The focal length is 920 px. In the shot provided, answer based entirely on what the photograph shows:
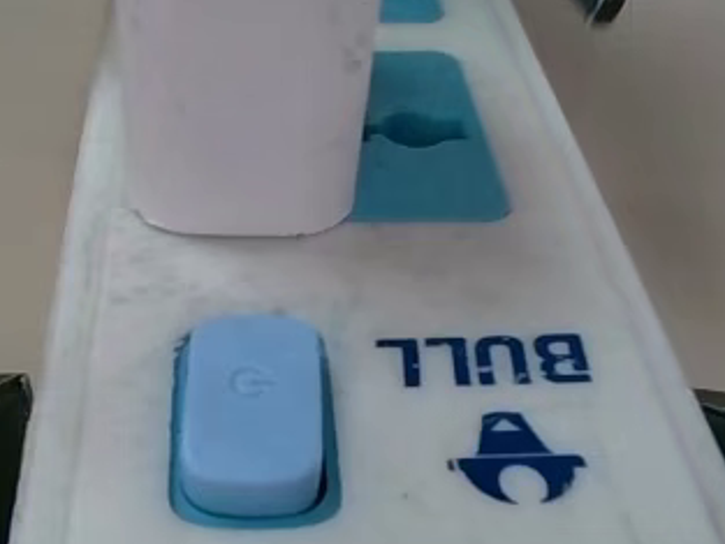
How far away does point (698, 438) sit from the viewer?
0.251 feet

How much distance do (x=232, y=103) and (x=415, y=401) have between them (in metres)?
0.031

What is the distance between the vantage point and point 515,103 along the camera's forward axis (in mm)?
111

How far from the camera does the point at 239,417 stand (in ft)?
0.231

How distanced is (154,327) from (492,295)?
0.031 meters

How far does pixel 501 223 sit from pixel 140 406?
41mm

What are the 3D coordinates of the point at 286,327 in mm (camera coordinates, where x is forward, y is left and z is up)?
(78, 7, -5)

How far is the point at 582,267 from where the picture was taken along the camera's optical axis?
9.1 cm

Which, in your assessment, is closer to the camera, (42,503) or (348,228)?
(42,503)

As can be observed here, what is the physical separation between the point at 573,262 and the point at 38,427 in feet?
0.171

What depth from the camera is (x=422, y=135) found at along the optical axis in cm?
10.7

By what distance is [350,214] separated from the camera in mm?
93

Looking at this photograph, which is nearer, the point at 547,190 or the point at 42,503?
the point at 42,503

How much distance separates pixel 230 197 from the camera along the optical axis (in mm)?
86

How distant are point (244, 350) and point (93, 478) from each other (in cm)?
1.6

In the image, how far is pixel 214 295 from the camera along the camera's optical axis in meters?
0.084

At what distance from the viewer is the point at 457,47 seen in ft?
0.392

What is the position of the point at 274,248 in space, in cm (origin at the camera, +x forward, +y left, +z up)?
(8.8, 0.9, 0.2)

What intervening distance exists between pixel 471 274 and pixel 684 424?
2.3 cm

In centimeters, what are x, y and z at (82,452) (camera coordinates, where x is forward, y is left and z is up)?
(7.0, 2.2, -1.4)
